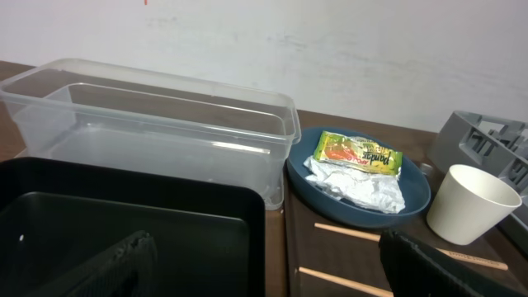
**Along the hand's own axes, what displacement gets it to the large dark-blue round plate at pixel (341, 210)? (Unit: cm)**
8.8 cm to the right, 12.8 cm down and 17.6 cm forward

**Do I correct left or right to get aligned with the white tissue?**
right

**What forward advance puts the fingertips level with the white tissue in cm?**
approx. 24.0 cm

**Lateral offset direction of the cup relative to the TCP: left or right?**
right

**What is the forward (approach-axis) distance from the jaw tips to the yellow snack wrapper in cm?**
approx. 32.3 cm

